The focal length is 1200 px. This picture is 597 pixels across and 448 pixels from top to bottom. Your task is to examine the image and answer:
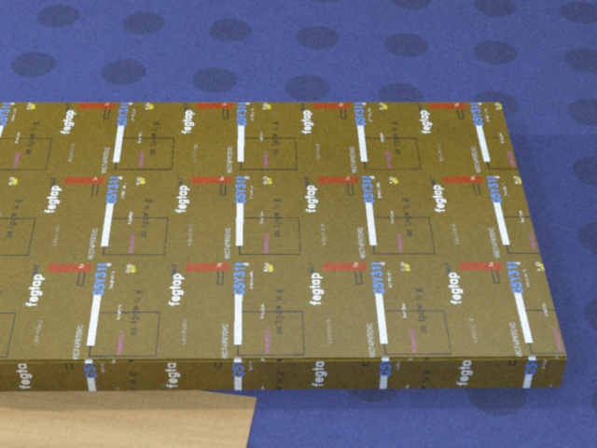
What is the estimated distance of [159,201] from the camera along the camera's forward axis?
51.5 cm

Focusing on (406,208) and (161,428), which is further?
(406,208)

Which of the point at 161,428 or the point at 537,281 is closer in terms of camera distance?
the point at 161,428

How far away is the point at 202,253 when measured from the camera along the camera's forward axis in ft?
1.609

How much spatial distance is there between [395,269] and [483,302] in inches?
1.52

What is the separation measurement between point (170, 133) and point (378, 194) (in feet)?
0.337

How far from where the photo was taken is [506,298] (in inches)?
18.68

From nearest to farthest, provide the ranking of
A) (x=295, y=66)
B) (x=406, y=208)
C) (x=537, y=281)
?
(x=537, y=281) < (x=406, y=208) < (x=295, y=66)

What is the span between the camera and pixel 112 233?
1.635ft

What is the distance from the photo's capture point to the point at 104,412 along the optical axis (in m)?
0.449

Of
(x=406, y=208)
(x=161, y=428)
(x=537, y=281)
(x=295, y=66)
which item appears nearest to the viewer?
(x=161, y=428)

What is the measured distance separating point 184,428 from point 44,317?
0.232 feet

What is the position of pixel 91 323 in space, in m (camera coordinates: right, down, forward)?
(-0.079, 0.038, 0.460)

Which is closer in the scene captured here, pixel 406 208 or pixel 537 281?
pixel 537 281

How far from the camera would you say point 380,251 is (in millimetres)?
493

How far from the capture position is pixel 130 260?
0.486 metres

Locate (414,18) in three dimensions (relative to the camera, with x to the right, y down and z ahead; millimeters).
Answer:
(64, -114, 662)

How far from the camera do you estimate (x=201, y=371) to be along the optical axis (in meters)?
0.451

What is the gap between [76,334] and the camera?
455 mm

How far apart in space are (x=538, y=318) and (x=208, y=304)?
0.423ft

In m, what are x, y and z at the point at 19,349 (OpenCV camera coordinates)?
(-0.105, 0.047, 0.449)

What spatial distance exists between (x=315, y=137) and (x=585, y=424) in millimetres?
182

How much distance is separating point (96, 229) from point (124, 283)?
35 millimetres
